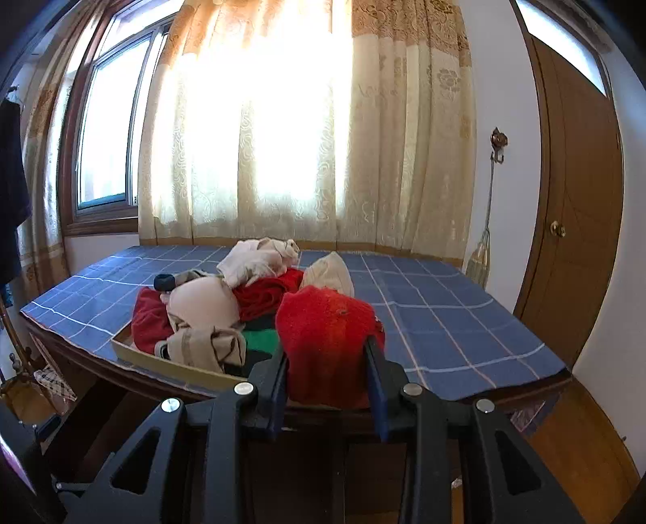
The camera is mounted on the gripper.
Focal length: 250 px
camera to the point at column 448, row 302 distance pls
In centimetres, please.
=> Close to 47.1 centimetres.
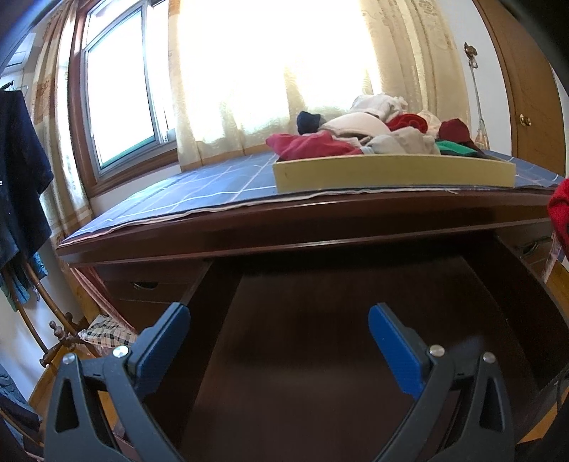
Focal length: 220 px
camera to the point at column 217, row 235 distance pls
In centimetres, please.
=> Close to 22.2 centimetres.
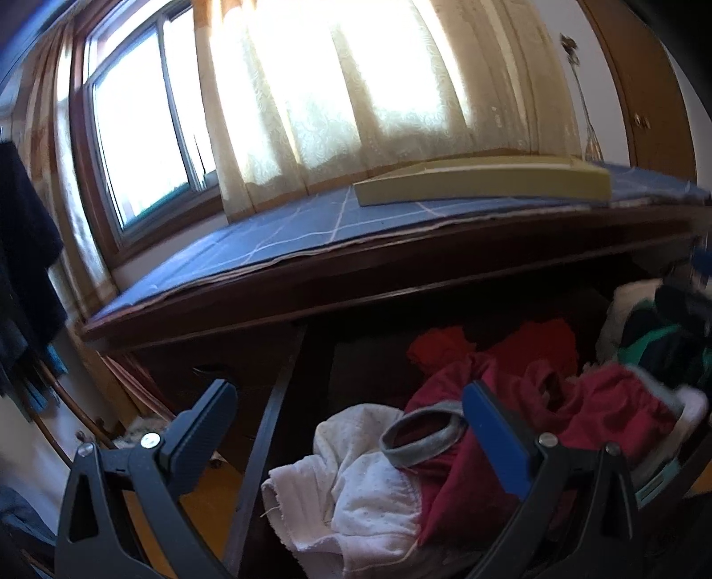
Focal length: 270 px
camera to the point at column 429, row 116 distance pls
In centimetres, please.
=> Close to 58.1 centimetres.
